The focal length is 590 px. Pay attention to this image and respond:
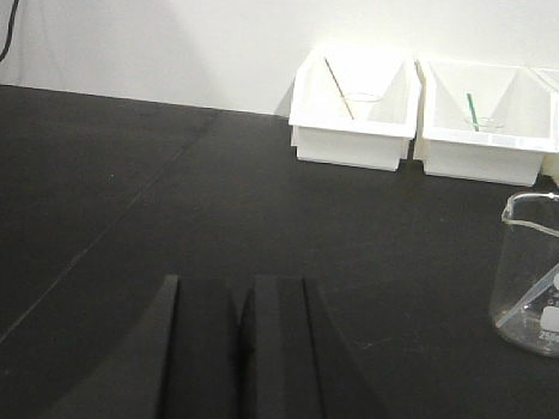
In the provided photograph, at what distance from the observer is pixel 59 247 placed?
51.2cm

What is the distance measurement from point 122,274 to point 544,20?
0.712m

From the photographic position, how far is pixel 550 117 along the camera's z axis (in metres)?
0.715

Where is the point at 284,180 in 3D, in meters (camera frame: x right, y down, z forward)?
(0.006, -0.035, 0.702)

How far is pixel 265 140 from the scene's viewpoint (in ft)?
2.731

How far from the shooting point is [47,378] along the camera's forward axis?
366 millimetres

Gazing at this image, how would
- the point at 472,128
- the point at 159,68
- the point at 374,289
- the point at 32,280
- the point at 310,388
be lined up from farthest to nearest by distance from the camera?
the point at 159,68
the point at 472,128
the point at 374,289
the point at 32,280
the point at 310,388

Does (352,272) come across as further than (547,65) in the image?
No

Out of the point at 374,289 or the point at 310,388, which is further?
the point at 374,289

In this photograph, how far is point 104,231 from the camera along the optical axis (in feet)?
1.789

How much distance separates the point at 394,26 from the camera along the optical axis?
887 mm

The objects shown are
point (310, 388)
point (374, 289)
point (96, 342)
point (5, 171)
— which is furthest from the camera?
point (5, 171)

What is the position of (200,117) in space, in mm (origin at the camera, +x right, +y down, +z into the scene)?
(-123, -144, 913)

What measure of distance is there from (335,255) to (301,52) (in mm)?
472

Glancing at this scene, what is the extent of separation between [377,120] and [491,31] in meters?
0.235

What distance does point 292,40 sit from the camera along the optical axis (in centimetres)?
91.0

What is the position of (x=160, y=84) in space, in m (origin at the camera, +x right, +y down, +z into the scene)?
(-0.196, -0.208, 0.961)

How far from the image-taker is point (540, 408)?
1.274ft

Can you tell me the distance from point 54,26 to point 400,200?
64.0cm

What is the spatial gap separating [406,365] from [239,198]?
0.286 metres

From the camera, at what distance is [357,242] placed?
574 millimetres

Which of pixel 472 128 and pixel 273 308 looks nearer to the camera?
pixel 273 308

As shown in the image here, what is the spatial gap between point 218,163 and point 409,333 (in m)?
0.365
